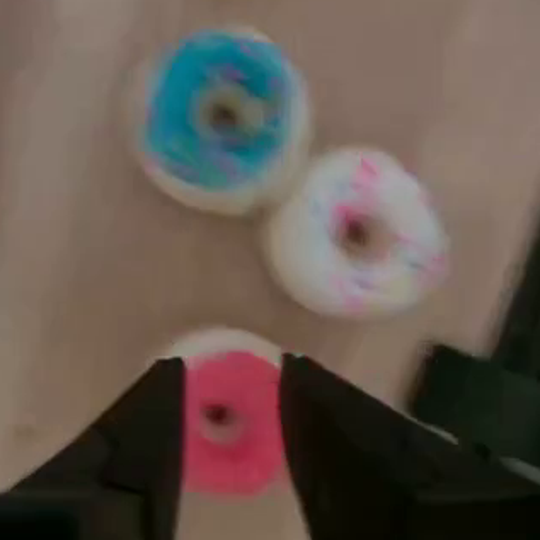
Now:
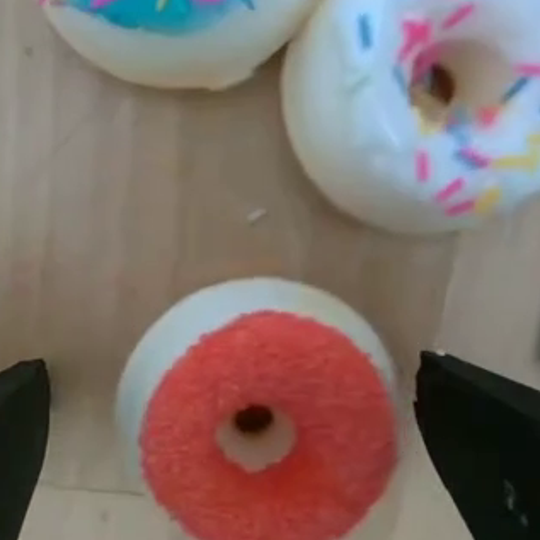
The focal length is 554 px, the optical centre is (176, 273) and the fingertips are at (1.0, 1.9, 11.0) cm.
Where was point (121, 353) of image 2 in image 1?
[147, 354]
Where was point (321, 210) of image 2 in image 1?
[281, 295]
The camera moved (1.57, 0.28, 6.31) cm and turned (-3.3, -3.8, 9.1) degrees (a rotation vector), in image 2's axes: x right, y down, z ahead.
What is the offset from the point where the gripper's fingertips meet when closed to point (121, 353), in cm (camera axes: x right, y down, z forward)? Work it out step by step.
In image 1: (147, 354)
Lens distortion: small
Corrected for the turn = (147, 354) rotated by (3.3, 3.8, -9.1) degrees = (194, 322)
Parallax in x = 194 − 121 = 73 px
Pixels from centre = 194 − 176 = 18 px
Depth = (focal length × move right − pixels from centre × move ahead) ÷ parallax = (554 × 1.57 − 18 × 6.31) ÷ 73 = (869.78 − 113.58) ÷ 73 = 756.2 ÷ 73 = 10.4 cm
Right of the camera = (x − centre x) × depth ÷ focal length = (121 − 176) × 10.4 ÷ 554 = -1.0 cm
Down from the camera = (y − centre y) × depth ÷ focal length = (353 − 273) × 10.4 ÷ 554 = 1.5 cm
Offset = (right, down, depth) − fingertips = (-1.0, 1.5, 10.4) − (1.0, 1.9, 11.0) = (-2.0, -0.4, -0.6) cm
Would closing now pinch that exact spot? maybe
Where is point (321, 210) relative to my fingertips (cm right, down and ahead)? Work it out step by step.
In image 1: (281, 295)
Lens distortion: small
Corrected for the turn = (281, 295) rotated by (3.3, 3.8, -9.1) degrees = (319, 243)
Parallax in y = 243 − 210 = 33 px
Pixels from centre = 243 − 273 = -30 px
Depth = (focal length × move down − pixels from centre × move ahead) ÷ parallax = (554 × 0.28 − (-30) × 6.31) ÷ 33 = (155.12 − (-189.3)) ÷ 33 = 344.42 ÷ 33 = 10.4 cm
Right of the camera = (x − centre x) × depth ÷ focal length = (321 − 176) × 10.4 ÷ 554 = 2.7 cm
Down from the camera = (y − centre y) × depth ÷ focal length = (210 − 273) × 10.4 ÷ 554 = -1.2 cm
Offset = (right, down, depth) − fingertips = (2.7, -1.2, 10.4) − (1.0, 1.9, 11.0) = (1.7, -3.1, -0.6) cm
Would closing now pinch that exact spot? no
